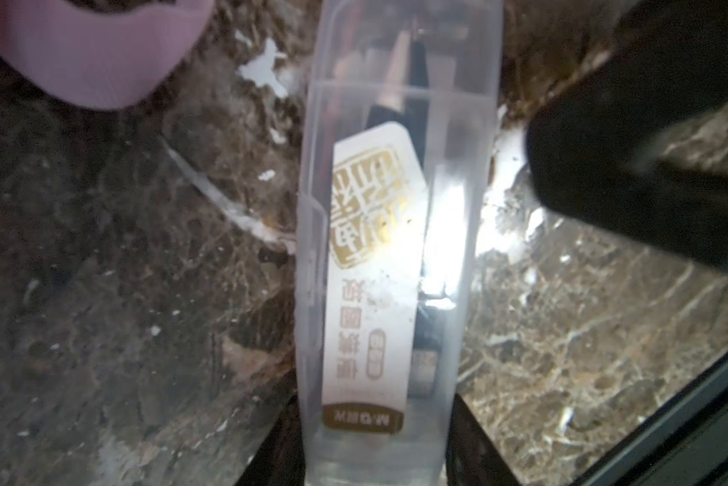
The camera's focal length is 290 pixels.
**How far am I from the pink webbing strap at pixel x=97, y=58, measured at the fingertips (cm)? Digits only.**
10.7

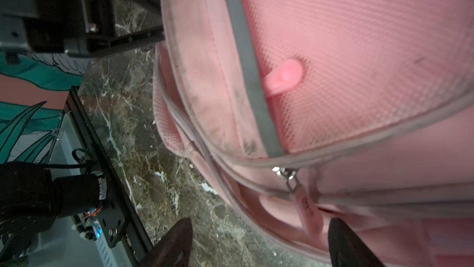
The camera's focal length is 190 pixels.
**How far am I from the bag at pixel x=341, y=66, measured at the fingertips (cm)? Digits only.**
8.1

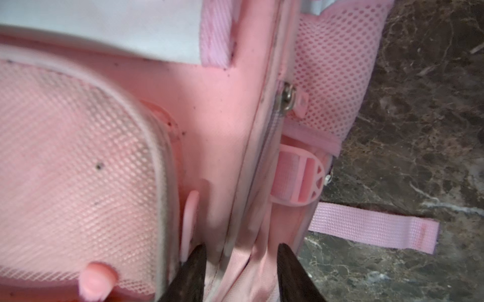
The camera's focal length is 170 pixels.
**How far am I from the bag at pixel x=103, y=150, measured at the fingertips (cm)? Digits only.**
7.9

